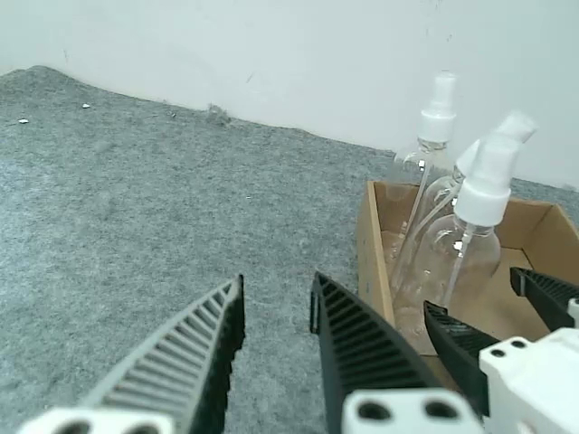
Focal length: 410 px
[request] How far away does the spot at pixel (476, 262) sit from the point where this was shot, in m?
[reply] 0.216 m or so.
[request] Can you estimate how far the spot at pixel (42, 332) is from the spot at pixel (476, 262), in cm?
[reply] That's roughly 24.2 cm.
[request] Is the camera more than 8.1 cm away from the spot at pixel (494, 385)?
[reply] Yes
